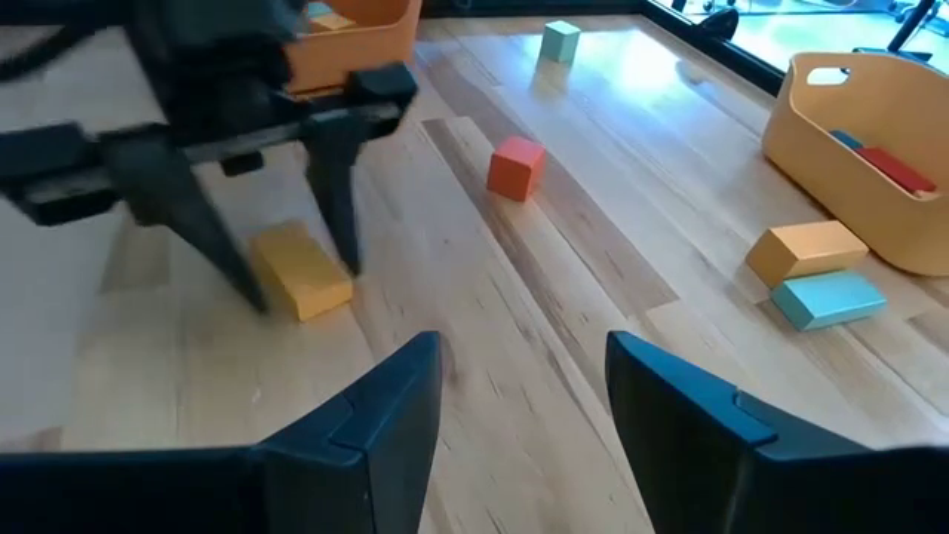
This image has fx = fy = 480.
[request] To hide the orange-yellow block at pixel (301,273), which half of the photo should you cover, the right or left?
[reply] Left
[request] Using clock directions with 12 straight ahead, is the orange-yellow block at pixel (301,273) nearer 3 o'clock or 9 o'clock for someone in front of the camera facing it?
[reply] 3 o'clock
